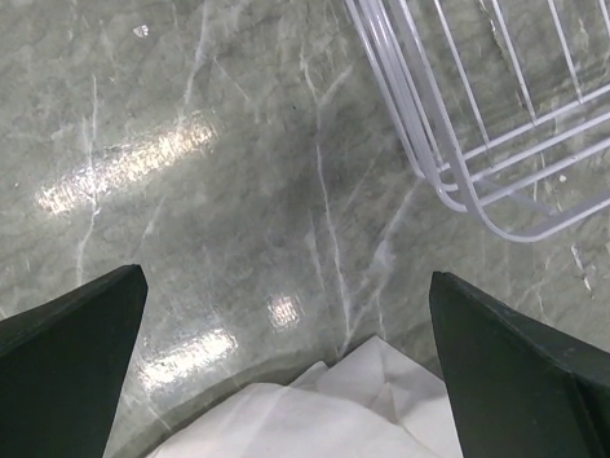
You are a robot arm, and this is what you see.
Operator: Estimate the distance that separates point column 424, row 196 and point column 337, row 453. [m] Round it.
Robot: Somewhere around 0.15 m.
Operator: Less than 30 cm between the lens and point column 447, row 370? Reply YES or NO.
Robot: YES.
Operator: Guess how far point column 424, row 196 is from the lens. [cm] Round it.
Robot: About 30 cm.
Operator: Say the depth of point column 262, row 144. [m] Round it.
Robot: Looks like 0.28 m.
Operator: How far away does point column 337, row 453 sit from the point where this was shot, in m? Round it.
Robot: Close to 0.26 m.
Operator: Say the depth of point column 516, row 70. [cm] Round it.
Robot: Roughly 27 cm.
